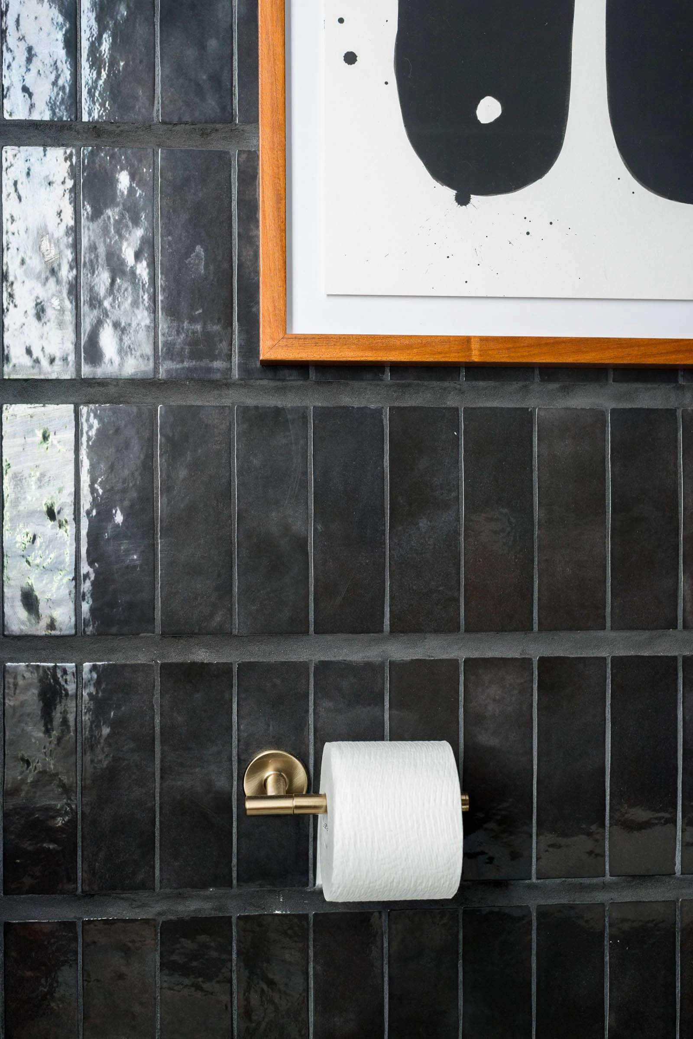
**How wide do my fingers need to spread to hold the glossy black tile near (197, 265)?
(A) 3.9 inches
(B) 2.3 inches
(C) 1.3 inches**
B

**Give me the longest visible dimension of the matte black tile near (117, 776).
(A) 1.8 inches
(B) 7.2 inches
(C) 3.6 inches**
B

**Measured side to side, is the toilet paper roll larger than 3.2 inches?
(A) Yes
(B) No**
A

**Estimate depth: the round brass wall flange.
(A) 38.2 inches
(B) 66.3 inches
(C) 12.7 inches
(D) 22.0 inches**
A

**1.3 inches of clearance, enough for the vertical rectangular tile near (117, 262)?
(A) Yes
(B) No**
B

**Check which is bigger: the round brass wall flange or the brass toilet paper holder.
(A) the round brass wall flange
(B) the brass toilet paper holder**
B

